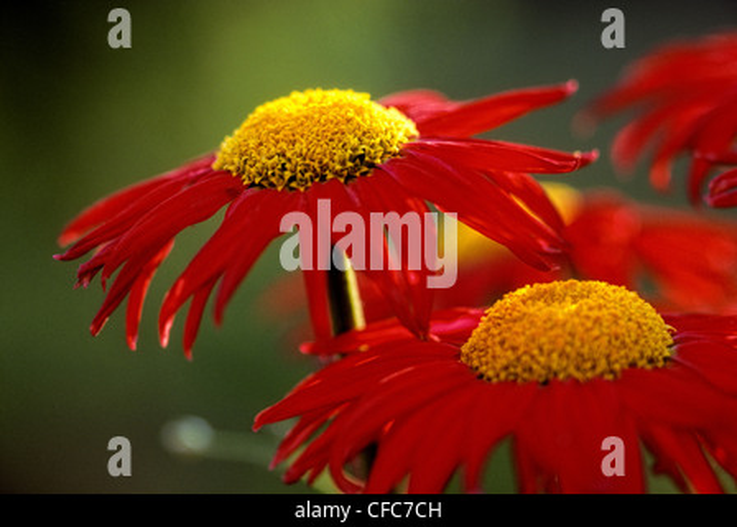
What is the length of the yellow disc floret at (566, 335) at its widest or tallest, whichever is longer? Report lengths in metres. 0.02 metres.
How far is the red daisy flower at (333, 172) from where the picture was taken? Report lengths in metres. 0.16 metres.
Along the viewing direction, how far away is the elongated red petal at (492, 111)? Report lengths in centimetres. 18 centimetres.
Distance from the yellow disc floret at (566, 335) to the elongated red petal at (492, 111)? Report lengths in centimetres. 4 centimetres.
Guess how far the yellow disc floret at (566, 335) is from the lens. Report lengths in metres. 0.15 metres.
